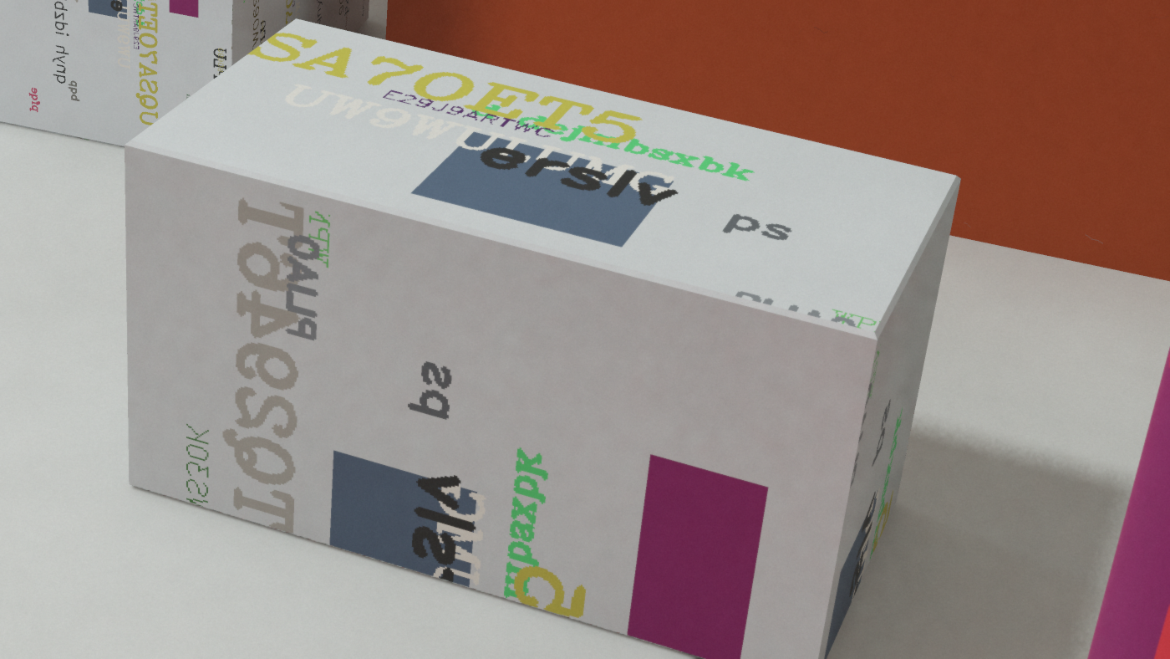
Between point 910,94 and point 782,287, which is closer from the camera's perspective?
point 782,287

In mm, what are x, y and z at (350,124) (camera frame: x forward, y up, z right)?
(397, 37, -42)

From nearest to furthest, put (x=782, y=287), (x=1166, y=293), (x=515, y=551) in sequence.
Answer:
(x=782, y=287) < (x=515, y=551) < (x=1166, y=293)

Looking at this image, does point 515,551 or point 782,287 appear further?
point 515,551

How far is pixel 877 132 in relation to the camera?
0.535 metres

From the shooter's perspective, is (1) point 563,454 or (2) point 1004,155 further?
(2) point 1004,155

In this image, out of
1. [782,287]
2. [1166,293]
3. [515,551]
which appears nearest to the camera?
[782,287]

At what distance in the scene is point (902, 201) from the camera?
1.282 feet

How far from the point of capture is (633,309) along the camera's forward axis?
0.362 m

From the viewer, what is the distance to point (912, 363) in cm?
40.4

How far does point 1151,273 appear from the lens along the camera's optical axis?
533mm

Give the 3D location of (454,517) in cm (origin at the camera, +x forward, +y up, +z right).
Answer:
(39.5, -3.4, -2.3)

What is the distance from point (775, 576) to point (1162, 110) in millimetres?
193

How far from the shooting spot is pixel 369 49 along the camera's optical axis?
16.77 inches

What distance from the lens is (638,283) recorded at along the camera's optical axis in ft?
1.180

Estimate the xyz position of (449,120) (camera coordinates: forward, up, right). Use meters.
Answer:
(0.402, 0.038, -0.025)

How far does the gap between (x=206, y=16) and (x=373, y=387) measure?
0.533 feet

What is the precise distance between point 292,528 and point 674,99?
0.182 m

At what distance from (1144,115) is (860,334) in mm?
193

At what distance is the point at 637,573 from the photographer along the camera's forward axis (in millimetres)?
387

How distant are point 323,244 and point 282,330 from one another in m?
0.021

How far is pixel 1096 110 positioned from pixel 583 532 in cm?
19.7

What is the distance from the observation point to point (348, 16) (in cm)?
60.5
